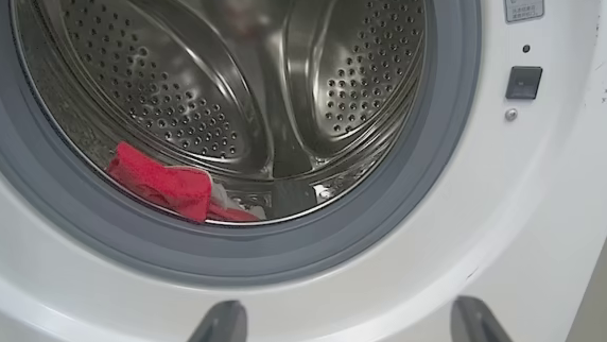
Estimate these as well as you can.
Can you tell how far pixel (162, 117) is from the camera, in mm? 752 mm
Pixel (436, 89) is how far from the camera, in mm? 362 mm
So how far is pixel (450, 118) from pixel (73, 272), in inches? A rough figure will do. 12 in
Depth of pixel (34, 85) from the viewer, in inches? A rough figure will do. 16 in
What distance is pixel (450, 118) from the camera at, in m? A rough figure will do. 0.37 m
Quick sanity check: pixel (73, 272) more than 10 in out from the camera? yes
